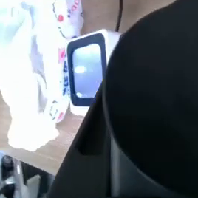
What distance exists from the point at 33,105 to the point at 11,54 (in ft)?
0.41

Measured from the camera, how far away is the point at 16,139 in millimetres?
506

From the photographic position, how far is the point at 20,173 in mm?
1747

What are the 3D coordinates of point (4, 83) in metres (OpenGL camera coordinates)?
(-0.206, 0.034, -0.575)

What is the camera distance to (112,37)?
29.3 centimetres

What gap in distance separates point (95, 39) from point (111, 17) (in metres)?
0.11

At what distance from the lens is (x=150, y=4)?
332mm

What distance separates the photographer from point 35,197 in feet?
5.83

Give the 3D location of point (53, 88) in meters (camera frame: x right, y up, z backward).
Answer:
(-0.075, 0.017, -0.430)

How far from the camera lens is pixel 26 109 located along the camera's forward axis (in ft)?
1.78

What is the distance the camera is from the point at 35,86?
56.3 centimetres

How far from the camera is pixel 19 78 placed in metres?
0.57

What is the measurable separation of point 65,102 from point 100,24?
0.486ft

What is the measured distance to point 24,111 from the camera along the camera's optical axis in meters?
0.54

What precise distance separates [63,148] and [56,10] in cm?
25.7

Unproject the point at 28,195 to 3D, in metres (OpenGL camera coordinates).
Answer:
(-0.467, -0.655, -1.745)

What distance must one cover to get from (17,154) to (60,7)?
425 mm

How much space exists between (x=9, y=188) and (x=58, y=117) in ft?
5.23
